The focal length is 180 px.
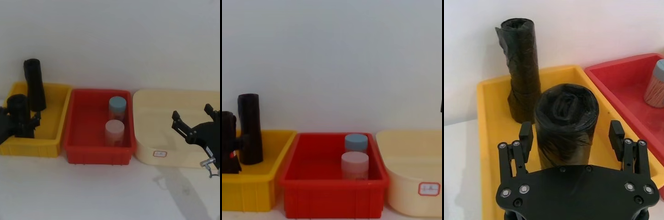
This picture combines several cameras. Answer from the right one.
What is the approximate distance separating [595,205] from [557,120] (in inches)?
2.03

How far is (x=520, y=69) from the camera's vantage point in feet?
0.82

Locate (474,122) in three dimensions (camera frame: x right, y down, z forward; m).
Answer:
(-0.142, 0.023, 0.331)

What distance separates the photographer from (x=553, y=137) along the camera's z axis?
0.11m

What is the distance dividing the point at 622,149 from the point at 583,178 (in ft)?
0.17

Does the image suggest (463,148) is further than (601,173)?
Yes

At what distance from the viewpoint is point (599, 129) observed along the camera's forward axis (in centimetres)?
29.2

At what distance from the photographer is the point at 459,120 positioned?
13.49 inches

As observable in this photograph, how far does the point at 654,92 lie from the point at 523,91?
24.7 centimetres

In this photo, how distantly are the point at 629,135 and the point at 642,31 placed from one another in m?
0.24

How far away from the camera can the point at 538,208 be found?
0.09m

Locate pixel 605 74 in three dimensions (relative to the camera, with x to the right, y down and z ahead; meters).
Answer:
(0.103, -0.070, 0.355)

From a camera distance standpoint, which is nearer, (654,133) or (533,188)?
(533,188)

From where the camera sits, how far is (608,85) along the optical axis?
1.240 feet

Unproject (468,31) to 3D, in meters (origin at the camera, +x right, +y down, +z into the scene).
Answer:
(-0.116, -0.107, 0.252)

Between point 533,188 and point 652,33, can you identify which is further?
point 652,33

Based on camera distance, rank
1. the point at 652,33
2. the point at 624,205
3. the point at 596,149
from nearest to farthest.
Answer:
the point at 624,205 < the point at 596,149 < the point at 652,33

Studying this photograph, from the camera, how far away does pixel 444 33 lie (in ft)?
0.81

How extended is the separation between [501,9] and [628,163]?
24.2 centimetres

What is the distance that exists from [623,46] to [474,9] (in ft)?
0.86

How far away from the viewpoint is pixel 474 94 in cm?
31.8

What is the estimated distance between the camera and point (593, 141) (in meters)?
0.30

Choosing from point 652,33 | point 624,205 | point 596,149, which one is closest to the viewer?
point 624,205
